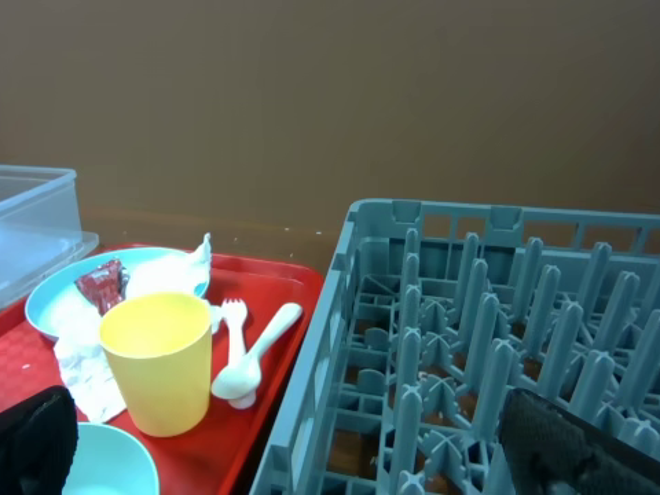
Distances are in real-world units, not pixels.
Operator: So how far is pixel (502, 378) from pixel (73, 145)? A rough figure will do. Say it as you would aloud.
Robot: Sixty-nine centimetres.
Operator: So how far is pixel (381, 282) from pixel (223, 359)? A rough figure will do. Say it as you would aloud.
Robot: Eighteen centimetres.
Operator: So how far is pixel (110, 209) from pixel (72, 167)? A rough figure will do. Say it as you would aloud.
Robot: Nine centimetres.
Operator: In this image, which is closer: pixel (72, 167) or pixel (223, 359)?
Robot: Pixel (223, 359).
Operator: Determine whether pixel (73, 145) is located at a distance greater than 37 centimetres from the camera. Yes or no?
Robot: Yes.
